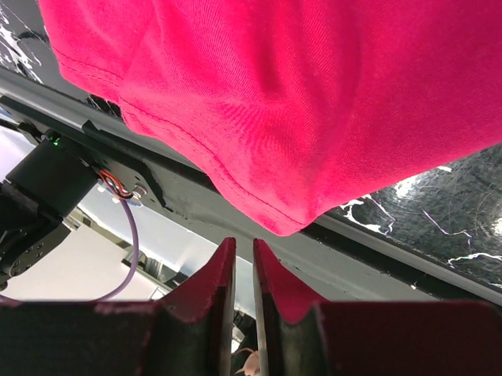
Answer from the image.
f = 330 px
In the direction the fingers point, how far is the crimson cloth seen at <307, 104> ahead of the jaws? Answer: 10 mm
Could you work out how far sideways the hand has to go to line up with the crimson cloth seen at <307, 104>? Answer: right: 21 mm
